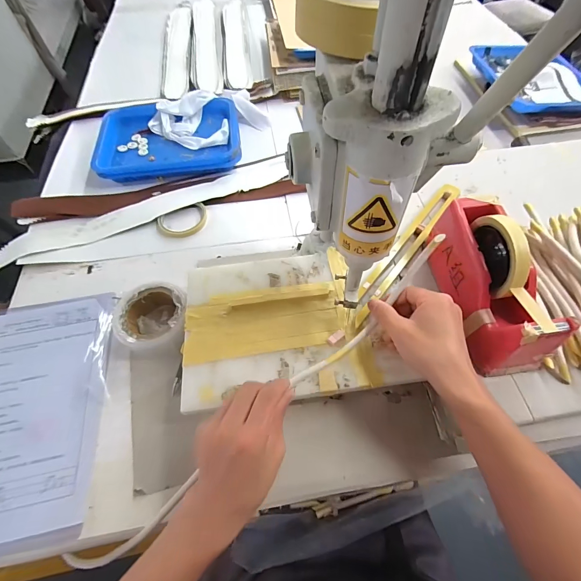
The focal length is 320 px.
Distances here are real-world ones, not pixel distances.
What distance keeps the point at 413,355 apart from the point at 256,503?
20.9cm

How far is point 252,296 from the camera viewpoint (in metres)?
0.441

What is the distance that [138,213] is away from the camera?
1.949 ft

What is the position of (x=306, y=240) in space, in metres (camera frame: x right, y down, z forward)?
(0.026, -0.081, 0.523)

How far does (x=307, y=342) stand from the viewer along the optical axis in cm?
40.8

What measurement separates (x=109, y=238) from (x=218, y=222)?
187 millimetres

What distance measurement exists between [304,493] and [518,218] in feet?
1.696

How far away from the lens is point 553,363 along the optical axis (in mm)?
366

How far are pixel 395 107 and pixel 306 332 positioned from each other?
28.2 cm

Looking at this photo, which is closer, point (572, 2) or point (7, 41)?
point (572, 2)

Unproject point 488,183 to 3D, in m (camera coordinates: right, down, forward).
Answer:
(0.337, -0.182, 0.536)

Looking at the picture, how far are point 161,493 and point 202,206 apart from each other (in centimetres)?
44.3

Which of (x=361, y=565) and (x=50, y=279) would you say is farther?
(x=50, y=279)

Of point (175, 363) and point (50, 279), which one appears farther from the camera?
point (50, 279)

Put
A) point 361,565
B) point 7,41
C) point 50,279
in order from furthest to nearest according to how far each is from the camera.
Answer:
1. point 7,41
2. point 50,279
3. point 361,565

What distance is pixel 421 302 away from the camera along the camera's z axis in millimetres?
350

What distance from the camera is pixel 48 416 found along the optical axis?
1.412 feet

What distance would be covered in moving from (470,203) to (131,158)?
0.628m

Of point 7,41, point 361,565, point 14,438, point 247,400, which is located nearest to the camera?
point 247,400

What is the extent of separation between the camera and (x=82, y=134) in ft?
2.404

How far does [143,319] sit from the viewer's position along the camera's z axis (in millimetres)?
481

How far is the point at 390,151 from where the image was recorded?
20.0 centimetres

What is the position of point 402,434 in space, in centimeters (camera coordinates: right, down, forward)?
(14.1, 18.1, 40.8)
